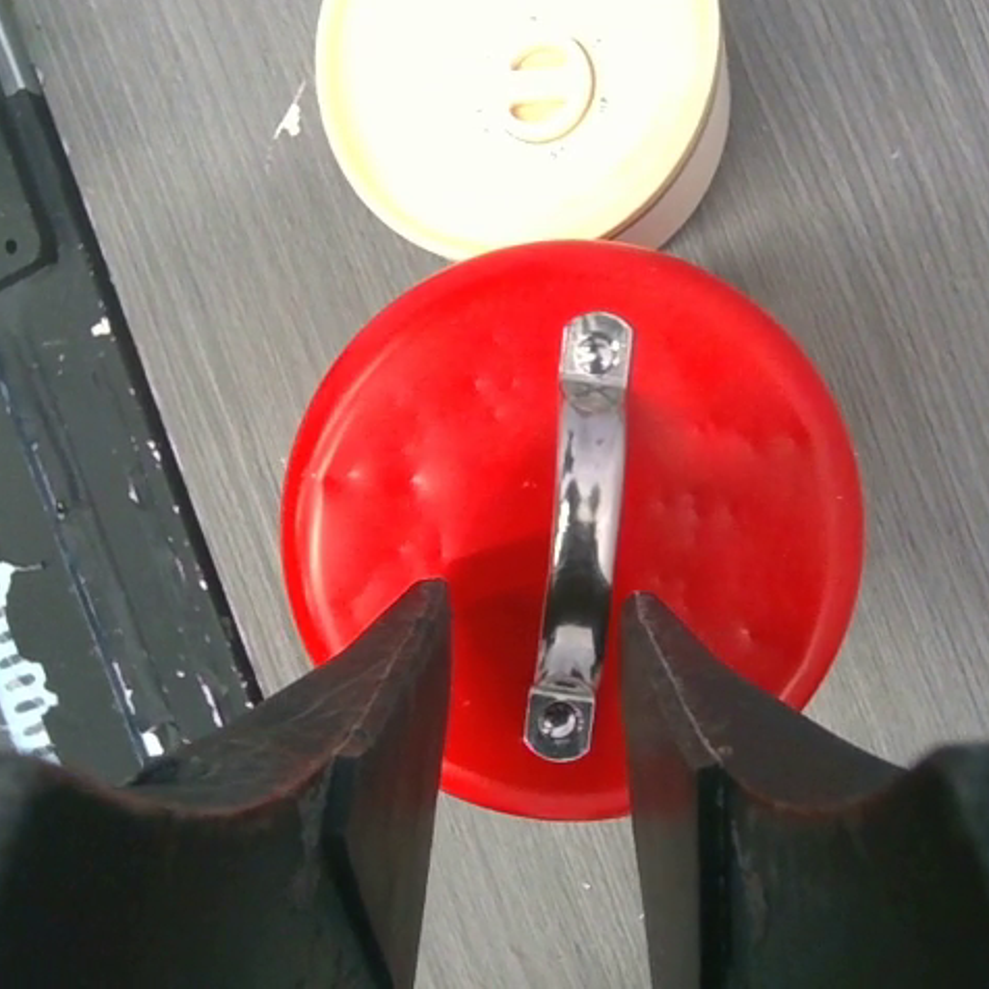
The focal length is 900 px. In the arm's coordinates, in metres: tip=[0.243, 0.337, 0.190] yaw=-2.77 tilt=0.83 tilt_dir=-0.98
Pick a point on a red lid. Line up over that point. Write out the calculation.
Red lid: at (426, 439)
Spot straight below the gripper: (533, 607)
Offset right in the image ≈ -0.020 m
Offset up in the image ≈ 0.028 m
Image right, in the arm's axes = (cos(yaw), sin(yaw)) = (cos(-2.77), sin(-2.77)) = (-0.932, -0.363)
Image up, in the arm's axes = (-sin(yaw), cos(yaw)) = (0.363, -0.932)
Move = offset right × image right + offset up × image up = -0.020 × (-0.932, -0.363) + 0.028 × (0.363, -0.932) = (0.029, -0.019) m
New position = tip + move = (0.243, 0.337) + (0.029, -0.019) = (0.272, 0.318) m
Length of the move = √(0.029² + (-0.019)²) = 0.035 m
Already lined up (within 0.02 m)? 0.035 ≥ 0.02, so no
